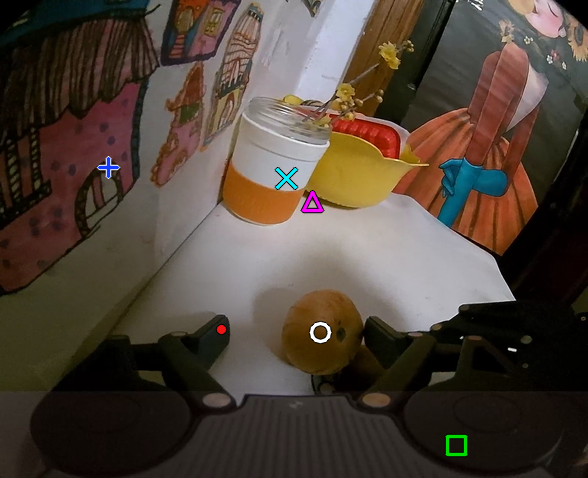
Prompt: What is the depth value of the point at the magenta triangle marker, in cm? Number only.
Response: 34

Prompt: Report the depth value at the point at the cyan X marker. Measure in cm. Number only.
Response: 23

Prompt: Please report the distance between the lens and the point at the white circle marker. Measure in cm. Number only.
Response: 14

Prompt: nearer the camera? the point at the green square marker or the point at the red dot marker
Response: point at the green square marker

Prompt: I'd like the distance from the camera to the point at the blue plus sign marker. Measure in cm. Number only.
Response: 8

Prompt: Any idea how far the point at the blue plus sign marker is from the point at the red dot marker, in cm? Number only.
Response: 10

